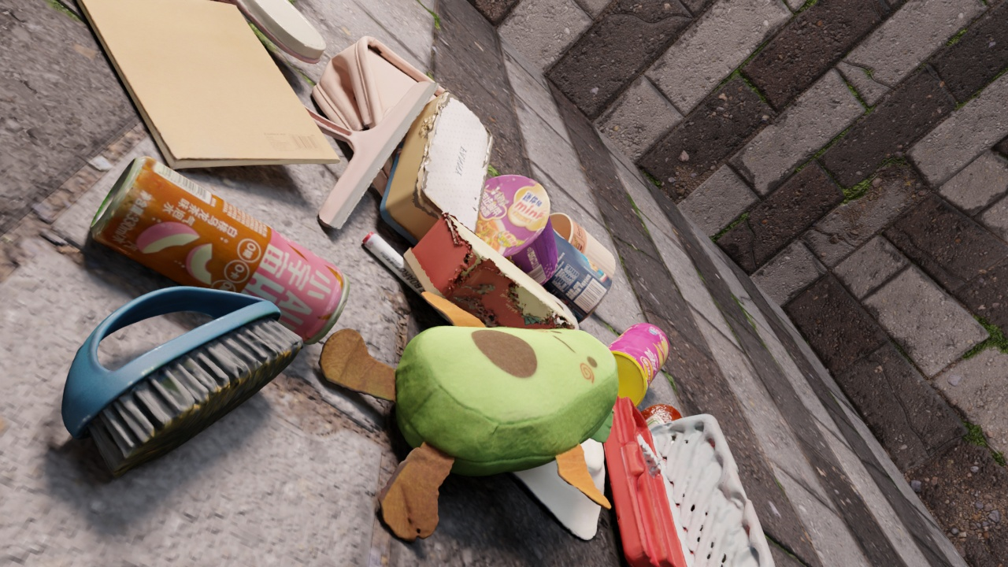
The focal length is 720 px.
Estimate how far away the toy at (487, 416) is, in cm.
53.0
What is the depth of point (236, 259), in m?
0.421
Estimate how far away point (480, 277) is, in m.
0.650
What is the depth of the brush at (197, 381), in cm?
36.8
